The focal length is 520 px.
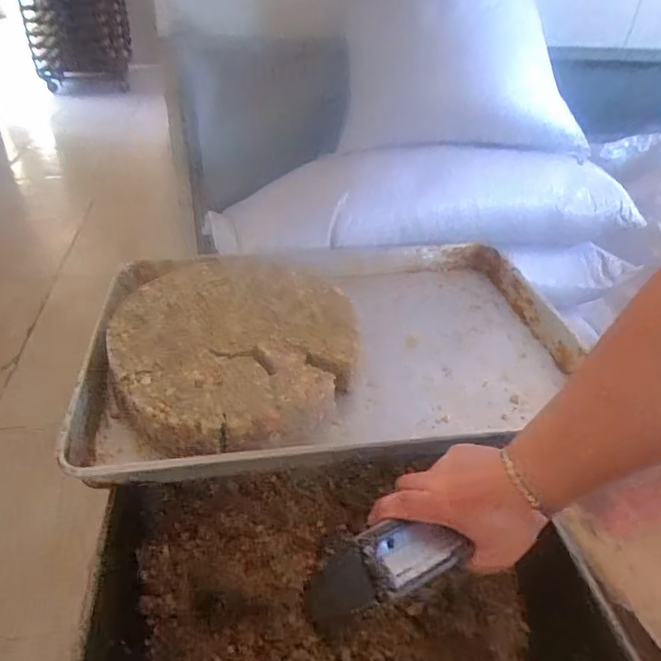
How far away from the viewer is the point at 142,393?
1.782 ft

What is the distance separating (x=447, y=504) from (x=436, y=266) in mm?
501

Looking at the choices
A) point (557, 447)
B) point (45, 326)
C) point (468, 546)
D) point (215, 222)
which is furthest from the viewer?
point (45, 326)

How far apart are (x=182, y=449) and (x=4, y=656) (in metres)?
0.935

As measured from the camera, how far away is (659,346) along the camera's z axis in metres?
0.334

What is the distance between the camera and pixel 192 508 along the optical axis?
2.007 ft

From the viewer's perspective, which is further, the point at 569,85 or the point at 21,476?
the point at 21,476

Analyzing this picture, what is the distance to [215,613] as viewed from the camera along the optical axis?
0.597m

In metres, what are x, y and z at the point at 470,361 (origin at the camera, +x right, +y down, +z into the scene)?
(0.188, 0.042, 0.694)

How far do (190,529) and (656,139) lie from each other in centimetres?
137.4

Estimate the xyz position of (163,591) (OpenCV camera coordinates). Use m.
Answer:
(-0.185, 0.289, 0.570)

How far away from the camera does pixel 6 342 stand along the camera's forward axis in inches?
75.66

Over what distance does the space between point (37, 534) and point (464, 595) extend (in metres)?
1.054

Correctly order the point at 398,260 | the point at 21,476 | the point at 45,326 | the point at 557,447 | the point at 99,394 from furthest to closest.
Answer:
the point at 45,326 → the point at 21,476 → the point at 398,260 → the point at 99,394 → the point at 557,447

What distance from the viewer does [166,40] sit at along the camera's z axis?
1028 millimetres

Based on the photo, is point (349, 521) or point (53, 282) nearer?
point (349, 521)

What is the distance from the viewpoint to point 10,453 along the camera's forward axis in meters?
1.385

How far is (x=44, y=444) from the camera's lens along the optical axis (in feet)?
4.818

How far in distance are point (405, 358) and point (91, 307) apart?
183.9 centimetres

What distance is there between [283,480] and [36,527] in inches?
36.55

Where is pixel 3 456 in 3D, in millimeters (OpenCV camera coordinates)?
(-868, 335, 1368)

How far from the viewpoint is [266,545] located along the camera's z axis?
576mm

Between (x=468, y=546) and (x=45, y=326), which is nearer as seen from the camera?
(x=468, y=546)
